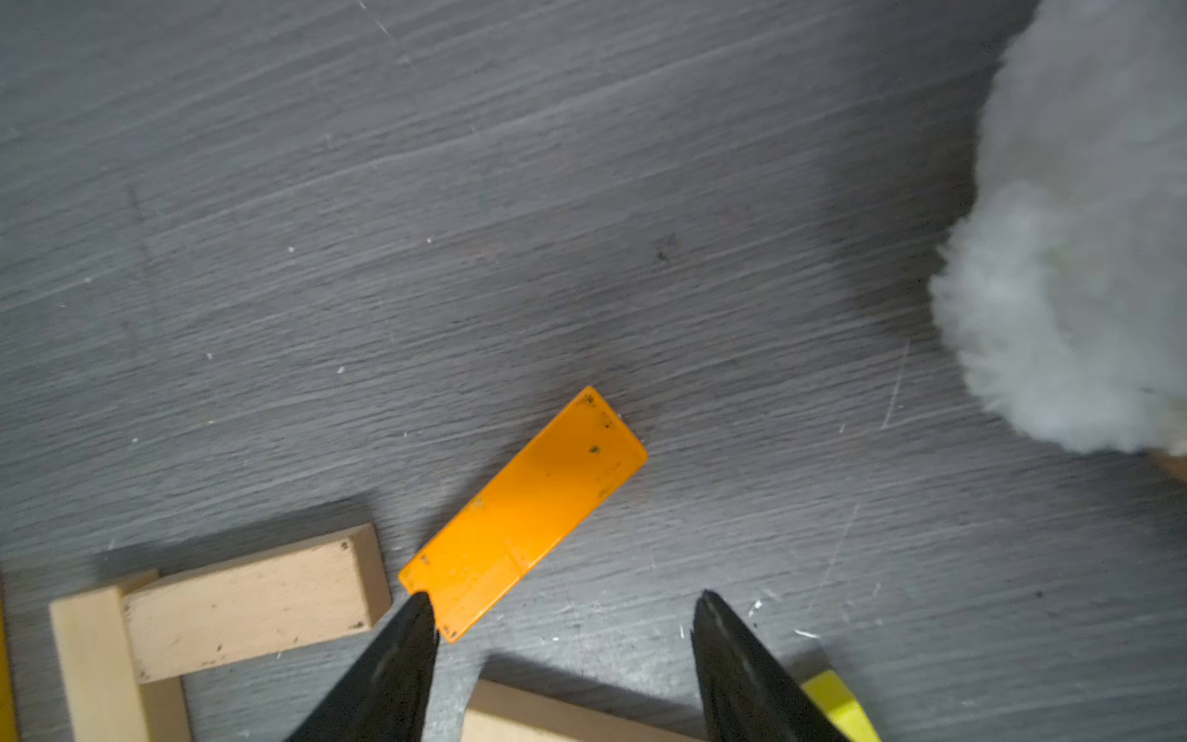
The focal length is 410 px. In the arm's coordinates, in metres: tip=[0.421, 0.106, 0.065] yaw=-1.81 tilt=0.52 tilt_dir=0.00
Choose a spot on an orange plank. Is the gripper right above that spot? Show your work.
Orange plank: pixel (587, 452)
Where the gripper would land: (597, 536)
Offset right in the image ≈ -0.002 m
Offset up in the image ≈ 0.029 m
Image right, in the arm's axes = (cos(yaw), sin(yaw)) = (cos(-1.81), sin(-1.81)) = (-0.237, -0.972)
Image up, in the arm's axes = (-sin(yaw), cos(yaw)) = (0.972, -0.237)
Move = offset right · image right + offset up · image up = -0.002 · (-0.237, -0.972) + 0.029 · (0.972, -0.237) = (0.029, -0.005) m
Goal = tip + move = (0.421, 0.106) + (0.029, -0.005) = (0.450, 0.101) m
Distance to move = √(0.029² + (-0.005)²) = 0.029 m
Lined up (within 0.02 m)? 0.029 ≥ 0.02, so no
